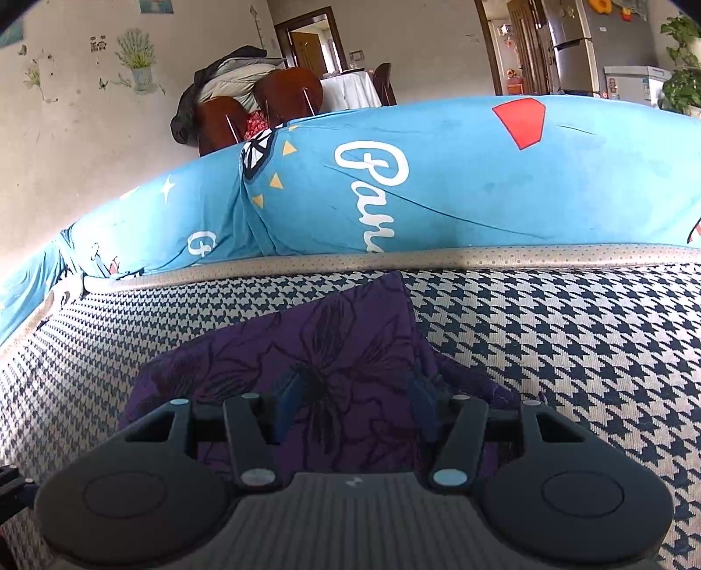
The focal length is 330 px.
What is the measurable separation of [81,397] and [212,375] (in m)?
0.297

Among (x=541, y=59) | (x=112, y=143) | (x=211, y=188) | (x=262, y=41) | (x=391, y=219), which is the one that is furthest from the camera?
(x=541, y=59)

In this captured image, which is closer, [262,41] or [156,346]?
[156,346]

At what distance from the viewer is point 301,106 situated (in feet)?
4.564

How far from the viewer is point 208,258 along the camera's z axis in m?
0.473

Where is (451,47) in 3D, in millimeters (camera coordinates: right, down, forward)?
(1147, -2986, 2782)

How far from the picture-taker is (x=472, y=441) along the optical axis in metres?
0.067

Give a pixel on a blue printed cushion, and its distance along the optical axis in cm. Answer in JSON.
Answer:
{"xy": [460, 184], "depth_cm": 31.6}

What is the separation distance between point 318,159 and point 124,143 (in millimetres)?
1491

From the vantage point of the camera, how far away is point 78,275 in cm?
63.5

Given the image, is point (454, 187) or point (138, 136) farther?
point (138, 136)

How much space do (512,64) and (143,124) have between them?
4418 mm

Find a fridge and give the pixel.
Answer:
(578, 39)

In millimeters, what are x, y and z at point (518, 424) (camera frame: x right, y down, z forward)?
(45, 32, 76)

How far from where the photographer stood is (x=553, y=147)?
266mm

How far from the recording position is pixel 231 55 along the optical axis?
1205 millimetres

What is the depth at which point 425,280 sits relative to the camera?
0.313m

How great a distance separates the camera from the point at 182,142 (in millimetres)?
1496

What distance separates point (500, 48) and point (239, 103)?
144.20 inches
